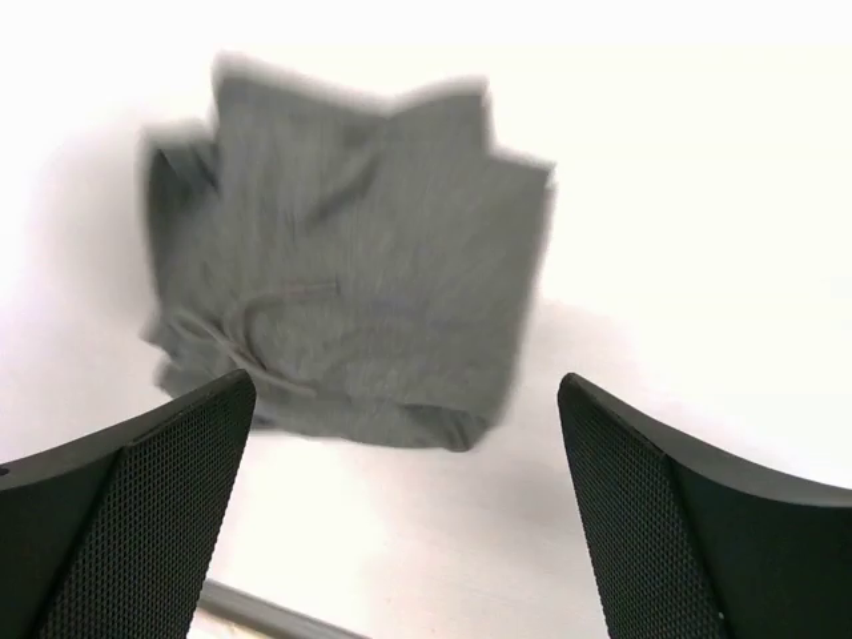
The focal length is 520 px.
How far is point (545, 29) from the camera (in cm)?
32.3
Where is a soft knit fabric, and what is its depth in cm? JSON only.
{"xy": [344, 252], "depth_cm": 32.7}
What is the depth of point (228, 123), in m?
0.381
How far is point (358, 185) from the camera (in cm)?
31.9
